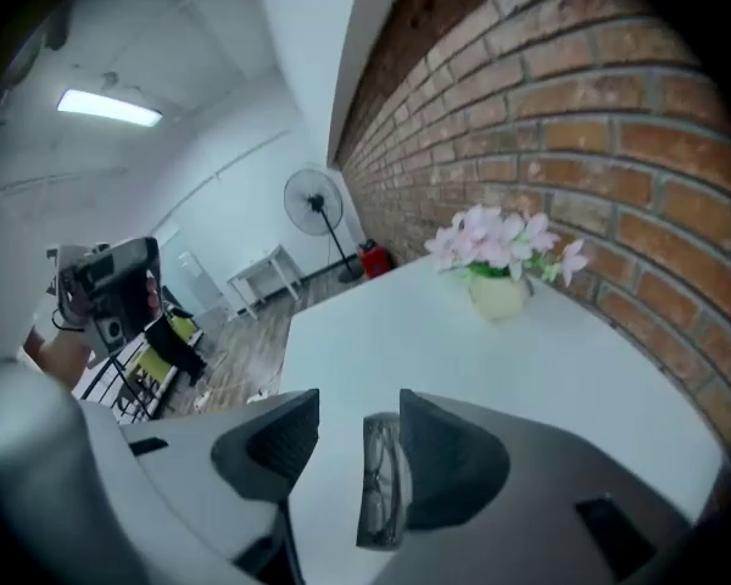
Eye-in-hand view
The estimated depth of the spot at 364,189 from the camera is 145.3 cm.
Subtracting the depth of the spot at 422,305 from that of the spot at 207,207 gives 162.8 cm.
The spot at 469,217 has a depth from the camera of 22.9 cm.
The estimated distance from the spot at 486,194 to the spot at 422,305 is 31.0 cm.
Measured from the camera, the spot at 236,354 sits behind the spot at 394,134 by 123.6 cm.
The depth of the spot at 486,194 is 36.7 cm.
